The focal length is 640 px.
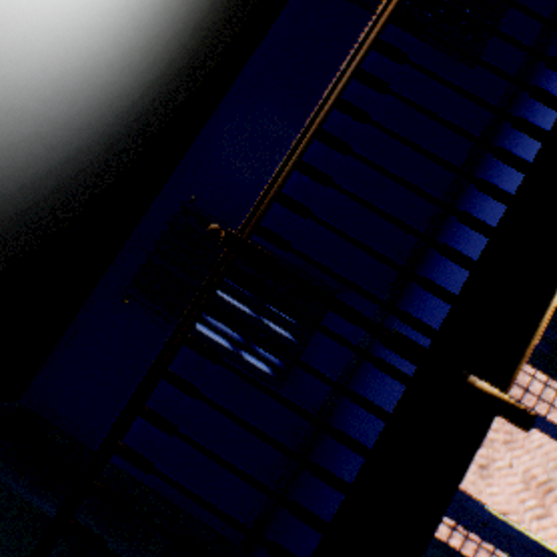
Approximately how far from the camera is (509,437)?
12.1 meters

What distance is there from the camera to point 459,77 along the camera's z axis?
325 inches

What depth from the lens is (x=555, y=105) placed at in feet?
10.1

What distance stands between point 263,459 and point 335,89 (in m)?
5.52

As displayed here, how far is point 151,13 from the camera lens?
545 cm

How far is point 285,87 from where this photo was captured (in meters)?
8.32

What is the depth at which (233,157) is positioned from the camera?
8212 mm

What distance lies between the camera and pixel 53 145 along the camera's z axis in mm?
5278

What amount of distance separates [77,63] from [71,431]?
15.1 ft

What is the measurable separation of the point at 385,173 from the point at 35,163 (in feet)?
10.8

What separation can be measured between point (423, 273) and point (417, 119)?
9.57ft

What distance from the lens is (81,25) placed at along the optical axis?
4.66 m

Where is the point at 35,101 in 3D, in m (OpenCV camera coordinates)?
(-1.77, -1.31, 4.71)

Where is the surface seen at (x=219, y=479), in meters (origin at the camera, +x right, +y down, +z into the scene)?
(-0.67, 2.33, 7.69)

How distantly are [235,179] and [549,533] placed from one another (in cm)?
652

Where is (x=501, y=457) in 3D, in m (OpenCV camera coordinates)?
(4.19, 3.31, 12.00)

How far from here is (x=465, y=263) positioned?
9.84 ft
